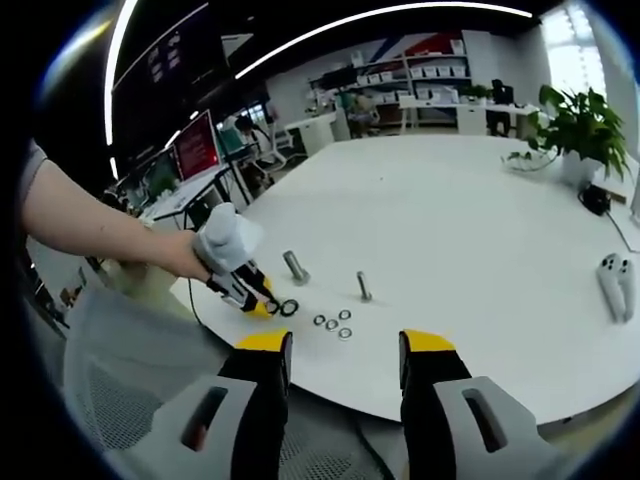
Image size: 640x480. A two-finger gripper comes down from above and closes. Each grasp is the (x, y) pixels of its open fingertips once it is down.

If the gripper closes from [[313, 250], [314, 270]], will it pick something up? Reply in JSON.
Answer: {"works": false, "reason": "misses"}

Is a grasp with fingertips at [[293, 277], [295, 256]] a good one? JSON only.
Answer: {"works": true}

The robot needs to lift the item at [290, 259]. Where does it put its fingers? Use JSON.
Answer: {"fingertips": [[281, 270], [308, 263]]}

